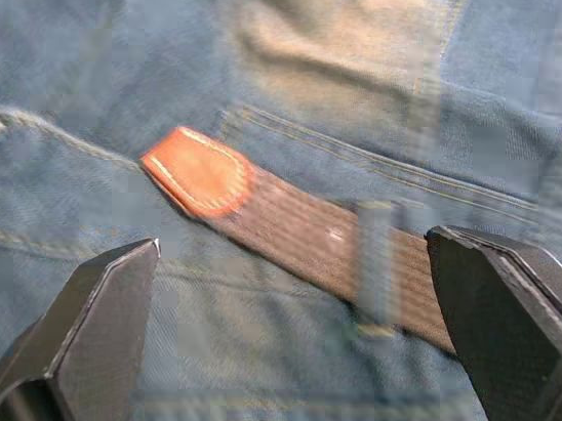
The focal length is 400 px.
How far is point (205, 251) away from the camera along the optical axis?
0.462ft

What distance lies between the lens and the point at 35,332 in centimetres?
6.3

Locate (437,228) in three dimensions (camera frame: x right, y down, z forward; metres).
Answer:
(0.039, 0.005, 0.102)

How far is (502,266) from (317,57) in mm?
146

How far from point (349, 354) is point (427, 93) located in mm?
122

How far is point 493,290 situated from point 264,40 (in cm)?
15.9

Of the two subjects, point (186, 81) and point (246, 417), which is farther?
point (186, 81)

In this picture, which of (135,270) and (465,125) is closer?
(135,270)

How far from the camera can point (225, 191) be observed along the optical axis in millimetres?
148

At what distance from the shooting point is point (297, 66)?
7.31 inches

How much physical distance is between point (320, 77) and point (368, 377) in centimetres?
12.7

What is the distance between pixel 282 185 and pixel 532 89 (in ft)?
0.435

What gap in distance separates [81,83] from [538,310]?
0.172 metres

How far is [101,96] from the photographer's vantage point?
16.2cm

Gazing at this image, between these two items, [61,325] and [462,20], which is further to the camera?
[462,20]

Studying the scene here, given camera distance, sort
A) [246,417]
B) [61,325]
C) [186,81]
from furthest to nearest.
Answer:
1. [186,81]
2. [246,417]
3. [61,325]

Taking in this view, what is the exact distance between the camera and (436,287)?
102 millimetres

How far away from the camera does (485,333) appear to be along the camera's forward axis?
0.243 ft

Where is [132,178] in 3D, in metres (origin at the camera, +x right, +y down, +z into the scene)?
(-0.055, -0.012, 0.150)

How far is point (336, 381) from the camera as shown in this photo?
0.129m

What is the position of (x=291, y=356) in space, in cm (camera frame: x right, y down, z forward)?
(0.3, 4.7, 13.1)

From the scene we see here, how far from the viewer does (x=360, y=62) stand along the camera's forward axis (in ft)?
0.634

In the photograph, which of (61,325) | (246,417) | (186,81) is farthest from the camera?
(186,81)
